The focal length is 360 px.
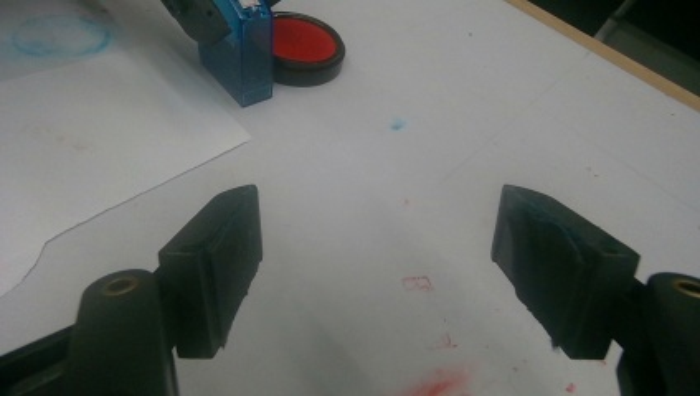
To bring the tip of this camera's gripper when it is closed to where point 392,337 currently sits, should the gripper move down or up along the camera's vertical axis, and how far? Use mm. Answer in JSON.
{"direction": "down", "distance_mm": 49}

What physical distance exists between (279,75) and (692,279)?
211 mm

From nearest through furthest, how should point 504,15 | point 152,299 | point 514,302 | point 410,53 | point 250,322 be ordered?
1. point 152,299
2. point 250,322
3. point 514,302
4. point 410,53
5. point 504,15

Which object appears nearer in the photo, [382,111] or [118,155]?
[118,155]

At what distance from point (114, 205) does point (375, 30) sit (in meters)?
0.234

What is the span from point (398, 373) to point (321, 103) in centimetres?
15.9

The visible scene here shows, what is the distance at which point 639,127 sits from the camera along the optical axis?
28.9 cm

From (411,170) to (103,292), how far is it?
0.551 ft

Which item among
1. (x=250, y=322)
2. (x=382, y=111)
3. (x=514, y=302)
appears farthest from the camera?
(x=382, y=111)

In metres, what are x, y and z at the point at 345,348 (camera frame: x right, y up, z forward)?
(-0.001, -0.059, 0.141)

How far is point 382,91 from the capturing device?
0.807 ft

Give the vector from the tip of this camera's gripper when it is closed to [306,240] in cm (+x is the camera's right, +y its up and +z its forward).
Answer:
(-2.9, -1.1, 5.4)

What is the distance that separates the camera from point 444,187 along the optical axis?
8.05 inches

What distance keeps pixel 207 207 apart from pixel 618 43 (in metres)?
1.724

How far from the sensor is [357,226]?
6.95 inches

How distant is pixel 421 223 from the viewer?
18.6 cm

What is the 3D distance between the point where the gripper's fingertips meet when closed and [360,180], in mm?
84

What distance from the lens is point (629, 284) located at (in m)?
0.068

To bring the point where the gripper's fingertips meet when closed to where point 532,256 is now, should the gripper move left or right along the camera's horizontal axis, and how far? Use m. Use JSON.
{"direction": "right", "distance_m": 0.035}

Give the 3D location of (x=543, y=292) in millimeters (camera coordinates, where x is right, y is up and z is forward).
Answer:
(45, -21, 81)

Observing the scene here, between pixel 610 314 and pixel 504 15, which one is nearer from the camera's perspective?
pixel 610 314

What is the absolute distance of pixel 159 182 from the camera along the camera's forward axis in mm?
168

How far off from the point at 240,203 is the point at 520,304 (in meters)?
0.144

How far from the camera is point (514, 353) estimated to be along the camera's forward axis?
0.154 meters

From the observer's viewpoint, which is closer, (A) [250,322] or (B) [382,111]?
(A) [250,322]

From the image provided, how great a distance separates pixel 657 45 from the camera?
4.138ft

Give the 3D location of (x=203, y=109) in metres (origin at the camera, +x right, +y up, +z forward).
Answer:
(-0.081, 0.050, 0.201)
